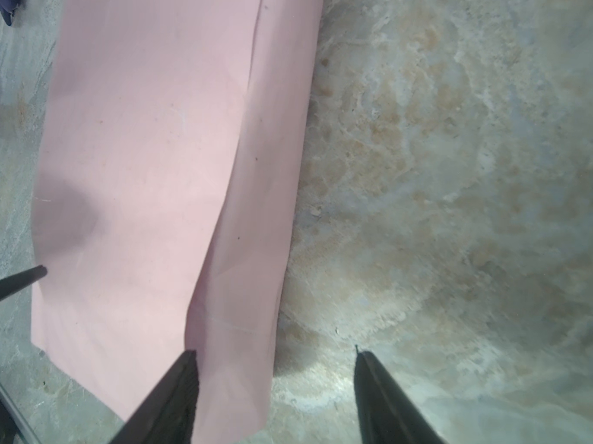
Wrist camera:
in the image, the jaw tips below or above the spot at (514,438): above
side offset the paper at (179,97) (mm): left 40
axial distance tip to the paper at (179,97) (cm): 7.0
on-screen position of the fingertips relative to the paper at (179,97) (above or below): below
